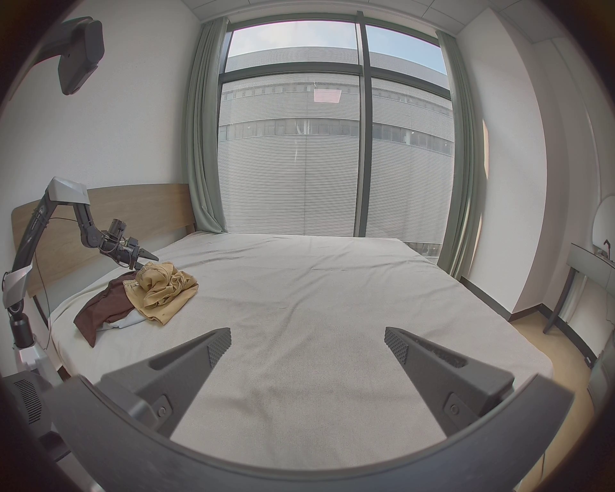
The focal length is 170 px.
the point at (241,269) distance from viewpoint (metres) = 0.79
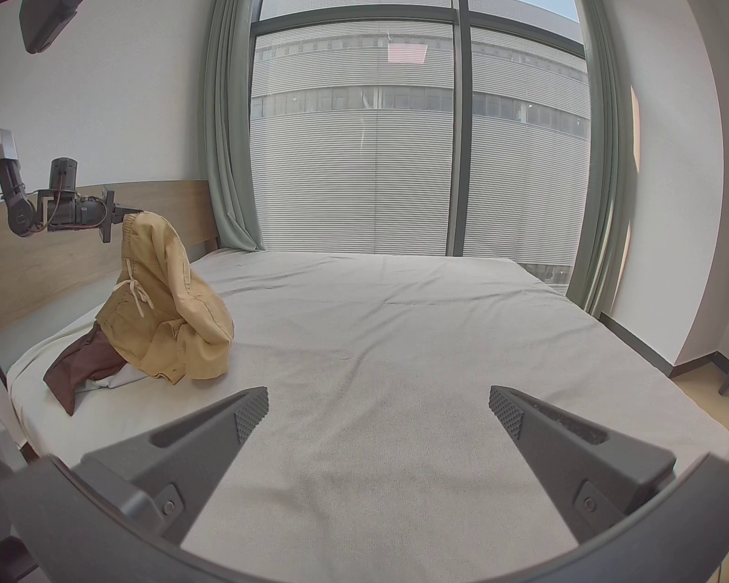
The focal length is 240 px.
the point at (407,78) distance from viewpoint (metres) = 1.16
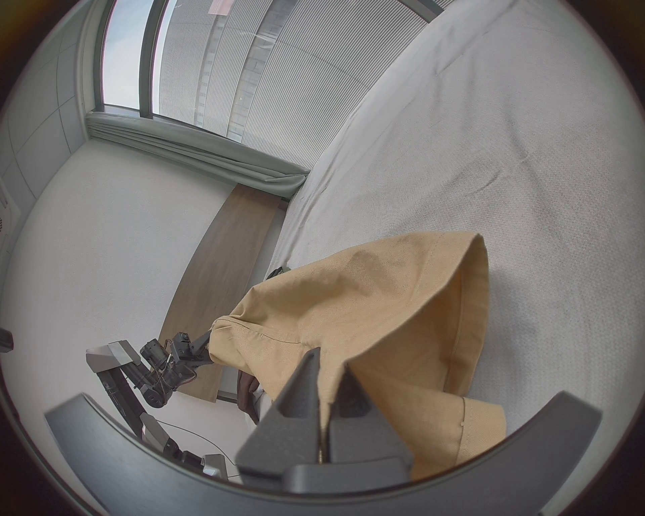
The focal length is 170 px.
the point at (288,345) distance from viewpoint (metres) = 0.21
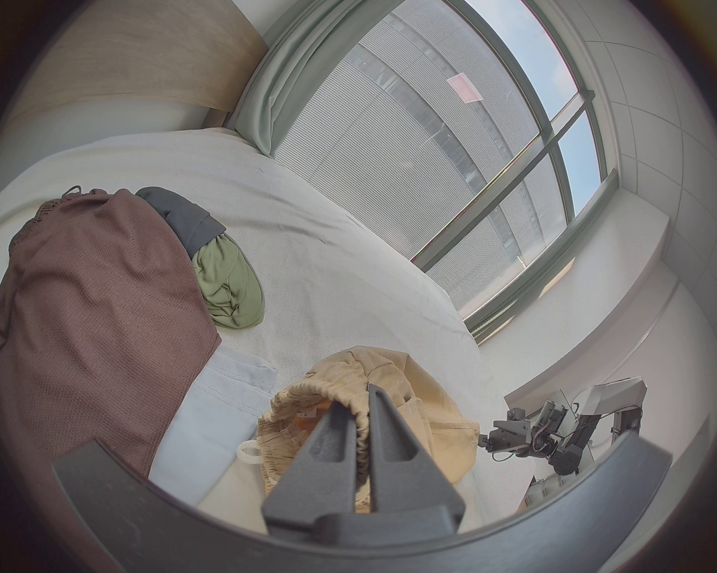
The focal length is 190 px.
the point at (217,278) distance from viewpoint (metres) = 0.22
